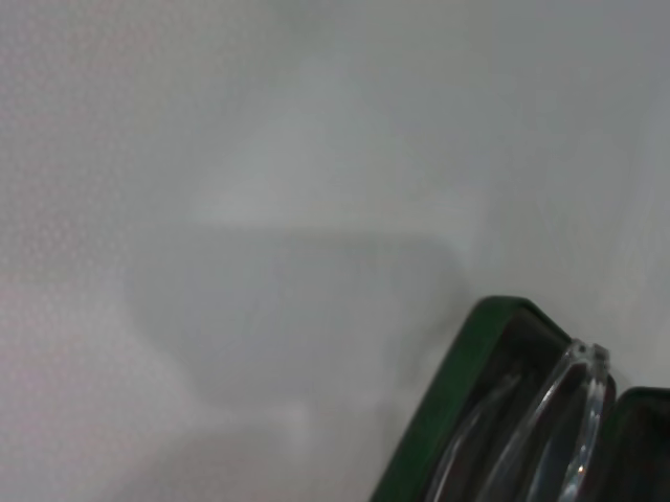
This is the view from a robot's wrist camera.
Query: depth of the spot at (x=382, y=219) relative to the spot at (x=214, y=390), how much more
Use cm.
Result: roughly 2.5 cm
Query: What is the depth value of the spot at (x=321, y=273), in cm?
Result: roughly 17.7 cm
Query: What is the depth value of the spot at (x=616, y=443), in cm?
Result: roughly 21.1 cm
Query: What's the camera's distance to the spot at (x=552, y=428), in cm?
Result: roughly 20.2 cm
